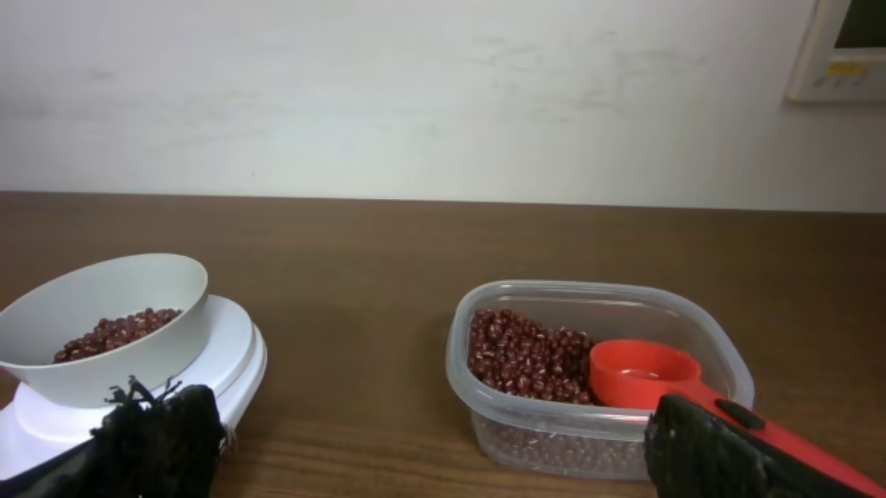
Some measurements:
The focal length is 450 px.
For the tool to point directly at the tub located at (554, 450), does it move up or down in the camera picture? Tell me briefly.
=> Direction: down.
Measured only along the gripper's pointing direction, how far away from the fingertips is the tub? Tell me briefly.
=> Looks like 4.2 inches.
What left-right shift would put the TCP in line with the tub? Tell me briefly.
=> 2.5 inches right, approximately.
